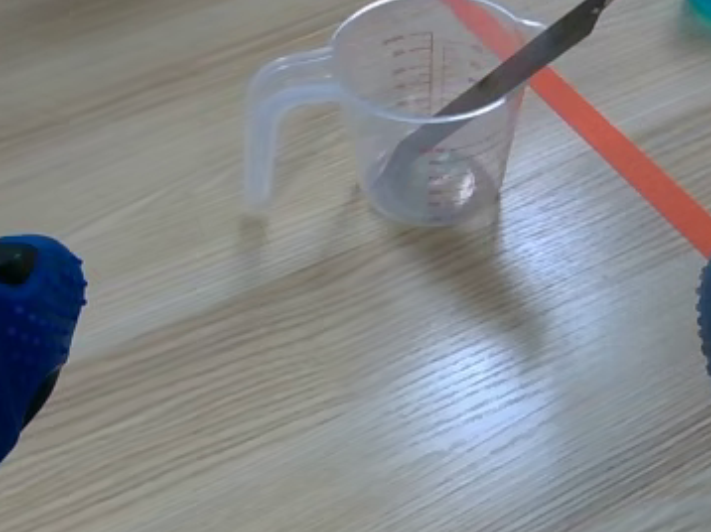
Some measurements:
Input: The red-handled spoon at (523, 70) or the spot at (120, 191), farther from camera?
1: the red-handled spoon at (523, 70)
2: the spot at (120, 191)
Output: 2
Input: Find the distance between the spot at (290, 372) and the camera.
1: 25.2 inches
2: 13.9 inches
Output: 2
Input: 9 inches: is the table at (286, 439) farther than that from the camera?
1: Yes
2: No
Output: 1
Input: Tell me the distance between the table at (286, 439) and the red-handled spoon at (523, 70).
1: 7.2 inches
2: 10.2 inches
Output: 1
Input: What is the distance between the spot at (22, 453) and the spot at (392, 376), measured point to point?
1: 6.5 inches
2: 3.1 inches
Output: 1
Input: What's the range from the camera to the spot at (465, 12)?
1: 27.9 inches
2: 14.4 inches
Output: 2
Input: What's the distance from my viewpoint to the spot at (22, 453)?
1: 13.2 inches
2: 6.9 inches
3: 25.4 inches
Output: 1
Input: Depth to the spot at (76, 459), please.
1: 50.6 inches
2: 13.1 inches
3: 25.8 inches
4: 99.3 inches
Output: 2
